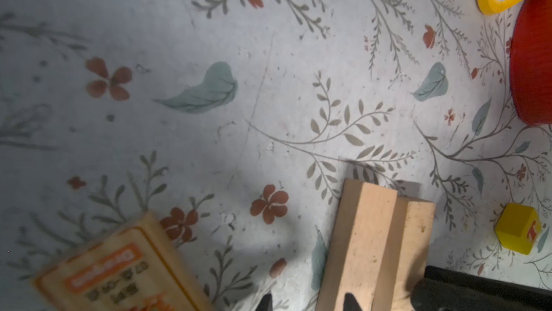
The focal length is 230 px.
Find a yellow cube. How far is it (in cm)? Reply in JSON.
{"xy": [517, 229], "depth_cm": 19.0}
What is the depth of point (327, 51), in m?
0.106
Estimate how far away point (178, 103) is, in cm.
8.2
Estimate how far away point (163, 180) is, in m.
0.083
